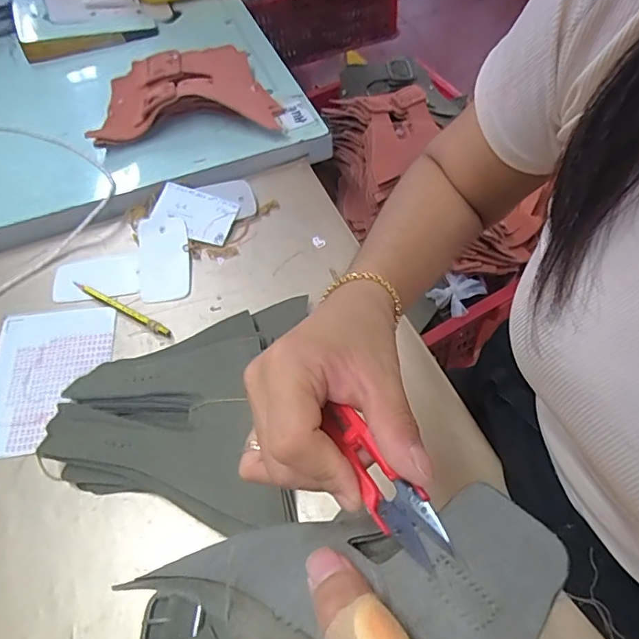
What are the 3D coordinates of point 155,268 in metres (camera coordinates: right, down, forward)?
(-0.177, -0.055, 0.561)

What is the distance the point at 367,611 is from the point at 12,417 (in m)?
0.435

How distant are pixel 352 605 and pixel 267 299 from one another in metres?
0.400

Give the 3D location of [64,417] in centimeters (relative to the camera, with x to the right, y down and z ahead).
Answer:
(-20.8, 8.1, 42.8)

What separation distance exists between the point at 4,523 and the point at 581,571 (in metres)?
0.458

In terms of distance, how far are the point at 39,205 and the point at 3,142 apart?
0.464 ft

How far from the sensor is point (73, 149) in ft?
2.098

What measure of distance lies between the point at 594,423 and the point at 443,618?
136mm

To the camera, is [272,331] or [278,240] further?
[278,240]

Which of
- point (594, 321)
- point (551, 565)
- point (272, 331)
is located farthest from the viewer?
point (272, 331)

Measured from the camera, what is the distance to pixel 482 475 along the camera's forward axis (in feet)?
1.396

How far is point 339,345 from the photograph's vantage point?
8.88 inches

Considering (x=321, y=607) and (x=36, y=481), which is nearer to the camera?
(x=321, y=607)

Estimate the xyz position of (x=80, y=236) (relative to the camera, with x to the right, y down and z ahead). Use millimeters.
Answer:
(-266, -93, 586)

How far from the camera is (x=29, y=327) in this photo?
52.9 centimetres

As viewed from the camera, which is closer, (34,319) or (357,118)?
(34,319)

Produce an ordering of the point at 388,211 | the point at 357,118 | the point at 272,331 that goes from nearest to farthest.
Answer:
the point at 388,211
the point at 272,331
the point at 357,118

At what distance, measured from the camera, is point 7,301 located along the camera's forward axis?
54.7 cm

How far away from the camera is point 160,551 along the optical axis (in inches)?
16.36

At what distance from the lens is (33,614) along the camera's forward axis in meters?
0.395

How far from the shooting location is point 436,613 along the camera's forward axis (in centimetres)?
16.9

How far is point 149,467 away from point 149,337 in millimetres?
150

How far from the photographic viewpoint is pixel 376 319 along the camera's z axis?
24.9cm
